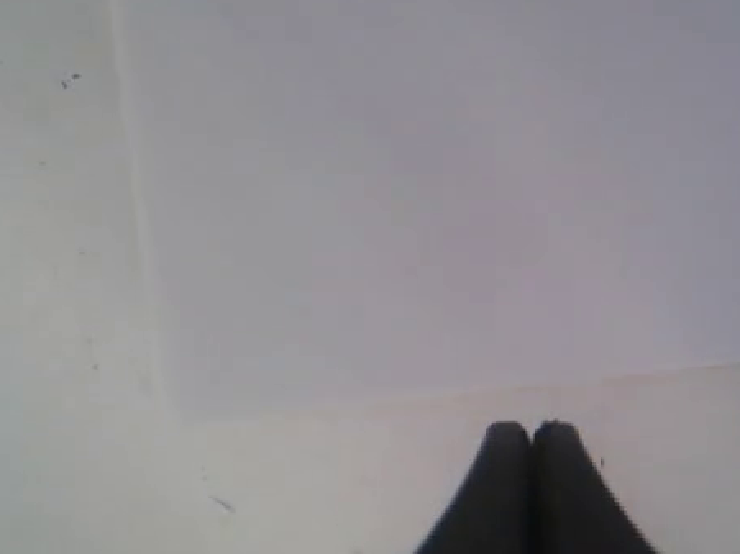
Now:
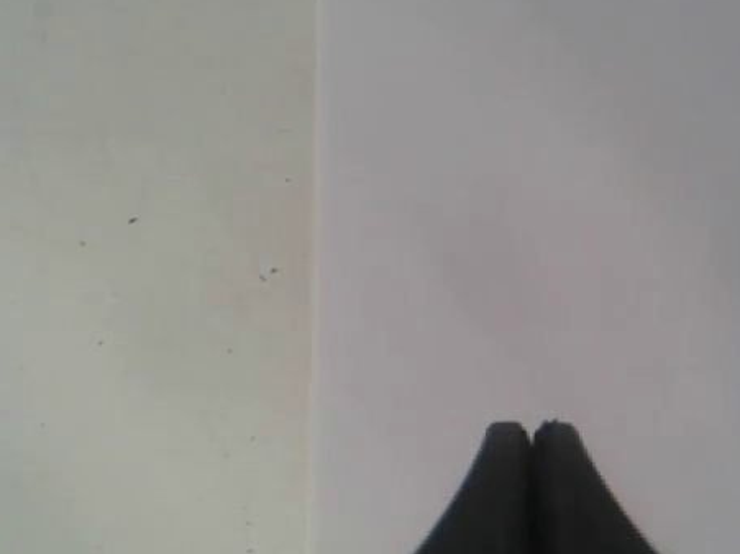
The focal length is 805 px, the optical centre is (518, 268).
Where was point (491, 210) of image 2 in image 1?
[308, 4]
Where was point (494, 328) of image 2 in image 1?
[326, 131]
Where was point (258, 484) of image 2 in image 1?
[93, 301]
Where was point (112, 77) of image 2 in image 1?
out of view
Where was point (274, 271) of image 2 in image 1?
[77, 77]
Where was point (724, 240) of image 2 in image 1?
[556, 31]
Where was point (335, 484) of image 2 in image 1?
[176, 297]
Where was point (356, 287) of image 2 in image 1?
[171, 92]
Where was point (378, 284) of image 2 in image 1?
[194, 88]
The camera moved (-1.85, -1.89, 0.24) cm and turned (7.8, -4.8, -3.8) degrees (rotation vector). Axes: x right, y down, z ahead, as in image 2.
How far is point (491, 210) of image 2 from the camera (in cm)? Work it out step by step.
Same point in image 1: (308, 4)
Lens distortion: small
Corrected for the turn = (308, 4) rotated by (-7.8, 4.8, 3.8) degrees = (398, 114)
Disparity in y = 114 − 210 = -96 px
Pixels from centre = 114 − 268 = -154 px
Depth = (focal length × move down − pixels from centre × move ahead) / disparity = (805 × (-1.89) − (-154) × 0.24) / (-96) = (-1521.45 − (-36.96)) / (-96) = -1484.49 / (-96) = 15.5 cm
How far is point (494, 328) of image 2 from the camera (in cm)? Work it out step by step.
Same point in image 1: (326, 131)
Lens distortion: small
Corrected for the turn = (326, 131) rotated by (-7.8, 4.8, 3.8) degrees = (404, 233)
Disparity in y = 233 − 328 = -95 px
Pixels from centre = 233 − 268 = -35 px
Depth = (focal length × move down − pixels from centre × move ahead) / disparity = (805 × (-1.89) − (-35) × 0.24) / (-95) = (-1521.45 − (-8.4)) / (-95) = -1513.05 / (-95) = 15.9 cm
